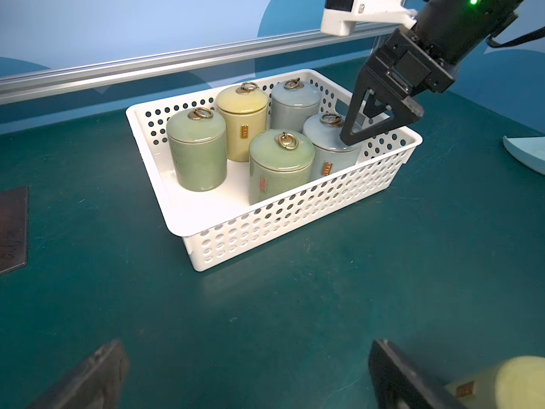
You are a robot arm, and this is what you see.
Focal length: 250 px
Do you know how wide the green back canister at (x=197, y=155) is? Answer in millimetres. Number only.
73

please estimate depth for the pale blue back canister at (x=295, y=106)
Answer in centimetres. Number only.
37

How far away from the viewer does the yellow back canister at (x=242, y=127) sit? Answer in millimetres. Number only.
376

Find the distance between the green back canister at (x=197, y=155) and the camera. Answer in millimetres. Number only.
328

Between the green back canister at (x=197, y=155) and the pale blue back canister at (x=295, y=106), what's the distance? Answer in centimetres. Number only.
16

